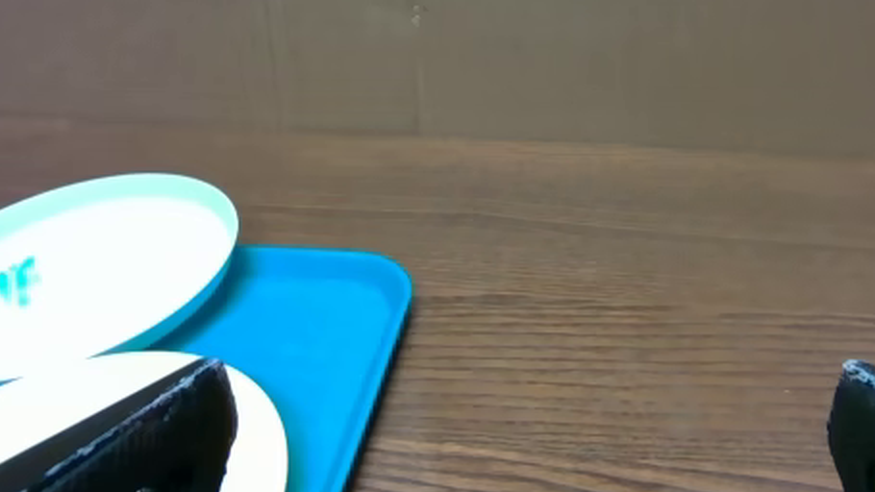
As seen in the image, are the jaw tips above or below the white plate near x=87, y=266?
Below
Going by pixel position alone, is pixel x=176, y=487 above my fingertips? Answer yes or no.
No
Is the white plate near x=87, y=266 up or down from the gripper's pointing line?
Down
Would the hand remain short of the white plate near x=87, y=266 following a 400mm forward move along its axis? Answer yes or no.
No
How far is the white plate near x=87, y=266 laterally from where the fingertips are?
0.292m to the left
